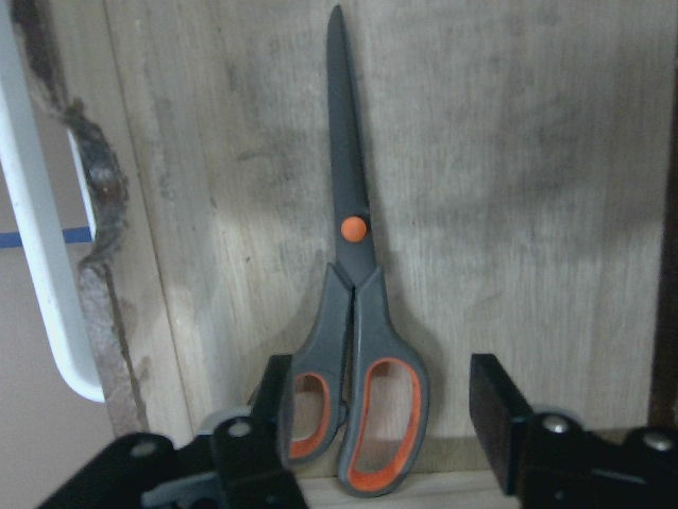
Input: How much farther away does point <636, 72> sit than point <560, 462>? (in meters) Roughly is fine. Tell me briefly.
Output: I'd say 0.09 meters.
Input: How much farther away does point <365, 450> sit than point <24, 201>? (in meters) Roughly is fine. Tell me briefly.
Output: I'd say 0.05 meters.
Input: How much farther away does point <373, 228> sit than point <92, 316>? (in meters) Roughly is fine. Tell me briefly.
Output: I'd say 0.06 meters.
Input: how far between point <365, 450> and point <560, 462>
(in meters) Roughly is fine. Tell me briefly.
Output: Straight line: 0.14 meters.
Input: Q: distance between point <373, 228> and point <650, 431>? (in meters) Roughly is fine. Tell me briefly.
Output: Somewhere around 0.12 meters.
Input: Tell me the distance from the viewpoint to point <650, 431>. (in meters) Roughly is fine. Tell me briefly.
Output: Roughly 0.10 meters from the viewpoint.
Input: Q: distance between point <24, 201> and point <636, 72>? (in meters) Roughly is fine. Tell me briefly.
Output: Roughly 0.23 meters in a straight line.
